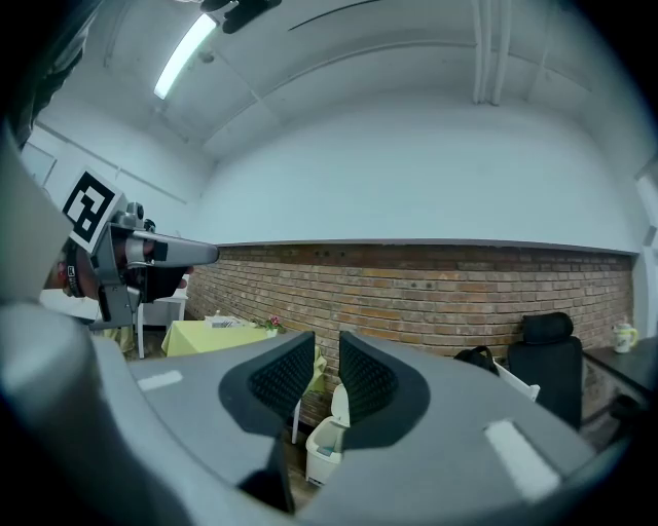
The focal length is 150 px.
[request] farther from camera: the spot at (234, 143) than the spot at (255, 305)? Return a boolean.
[reply] True
[request] What depth would a depth sensor at the camera report for the spot at (222, 152), in millimetres? Roughly is fine. Write numbers in words.
[reply] Two thousand sixty-two millimetres
[request] Is the distance from the camera to the spot at (308, 174) greater than the distance to the spot at (442, 146)? Return a boolean.
[reply] True
[request] does the spot at (303, 256) exceed 500 millimetres in distance from the camera
Return a boolean.
[reply] True
[request] Where along the depth axis is the spot at (281, 331), counting from the camera, in millimetres? Roughly is fine. Write numbers in words.
[reply] One thousand fifty-nine millimetres
[request] How much is the distance from the spot at (308, 174) to the spot at (281, 331), in millimetres? Roughly is fine. Write numbers in words.
[reply] One thousand two hundred twenty-six millimetres
